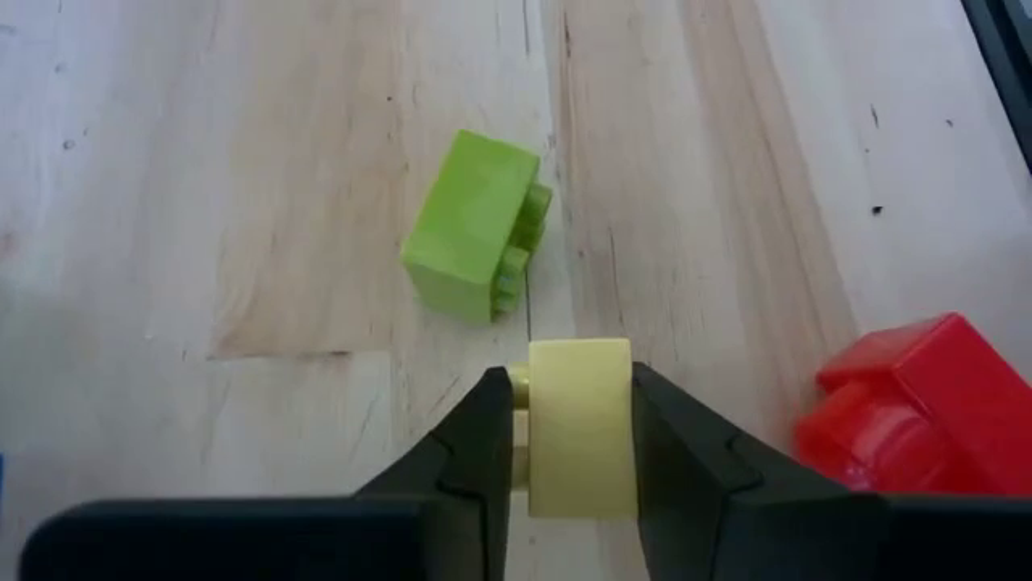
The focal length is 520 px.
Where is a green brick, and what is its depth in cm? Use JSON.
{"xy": [471, 244], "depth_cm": 9.8}
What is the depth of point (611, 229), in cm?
13.3
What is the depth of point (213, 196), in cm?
13.0
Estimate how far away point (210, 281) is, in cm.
12.4
